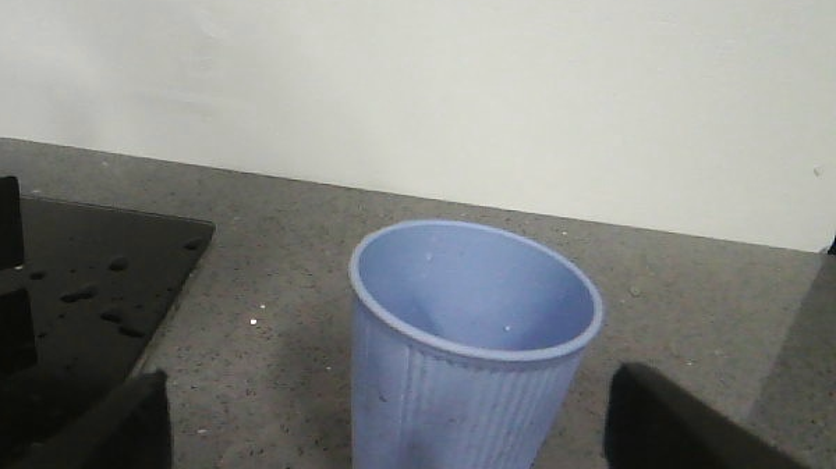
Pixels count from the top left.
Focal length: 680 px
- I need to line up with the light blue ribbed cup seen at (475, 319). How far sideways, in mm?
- Just about 33mm right.
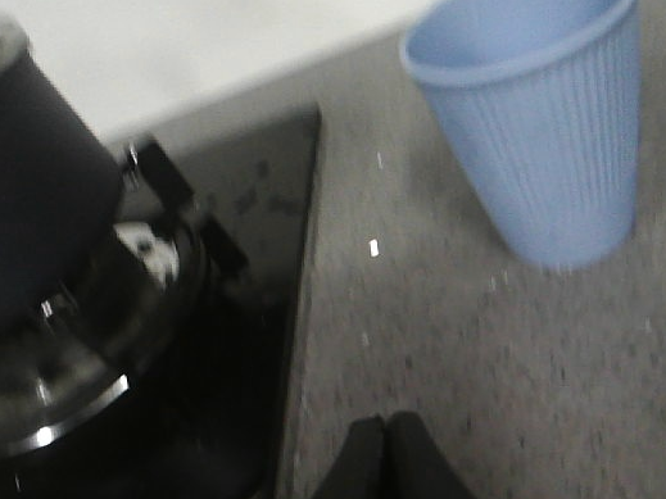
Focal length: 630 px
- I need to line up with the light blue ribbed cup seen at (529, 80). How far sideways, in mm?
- Just about 44mm right.
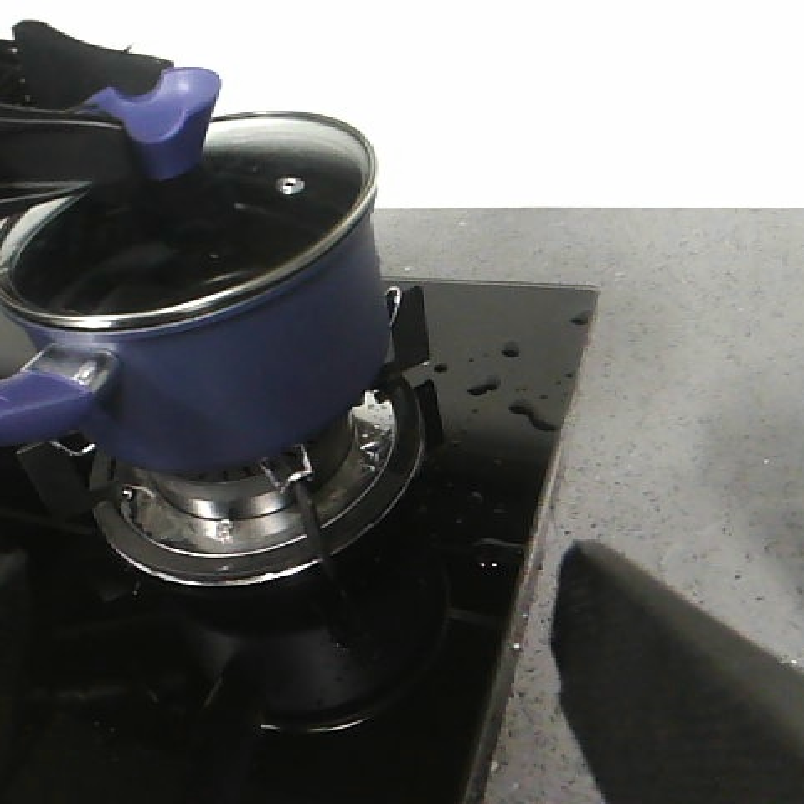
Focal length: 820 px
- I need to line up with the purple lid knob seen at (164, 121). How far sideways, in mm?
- Just about 48mm left.
